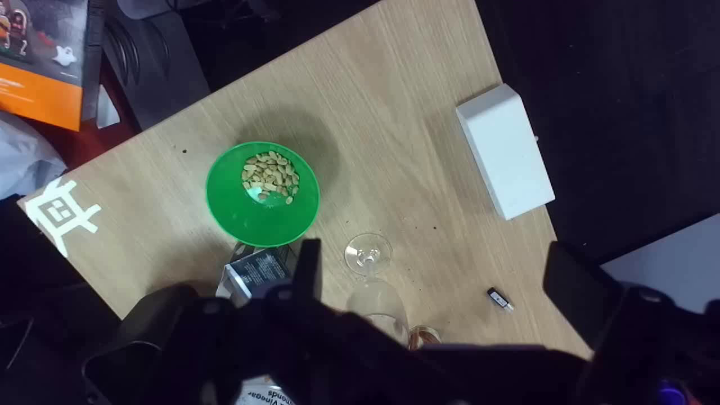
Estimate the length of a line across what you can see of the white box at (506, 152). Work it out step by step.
True size ≈ 17.8 cm
Opposite edges: (483, 93), (529, 210)
Apparent size = √((529 − 483)² + (210 − 93)²) = 126 px
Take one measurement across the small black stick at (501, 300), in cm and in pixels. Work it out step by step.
True size ≈ 5.7 cm
Opposite edges: (488, 289), (512, 310)
Apparent size = √((512 − 488)² + (310 − 289)²) = 32 px
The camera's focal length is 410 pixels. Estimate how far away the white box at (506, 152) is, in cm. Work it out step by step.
Depth = focal length × true size ÷ apparent size = 410 × 17.8 ÷ 126 = 57.9 cm
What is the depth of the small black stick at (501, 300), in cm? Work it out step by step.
Depth = focal length × true size ÷ apparent size = 410 × 5.7 ÷ 32 = 73.0 cm
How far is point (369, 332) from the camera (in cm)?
9.3
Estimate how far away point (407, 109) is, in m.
0.594
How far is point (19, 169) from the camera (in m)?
0.680
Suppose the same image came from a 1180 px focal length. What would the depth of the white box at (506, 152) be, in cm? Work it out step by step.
Depth = focal length × true size ÷ apparent size = 1180 × 17.8 ÷ 126 = 166.7 cm
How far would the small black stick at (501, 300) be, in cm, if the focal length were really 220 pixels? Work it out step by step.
Depth = focal length × true size ÷ apparent size = 220 × 5.7 ÷ 32 = 39.2 cm
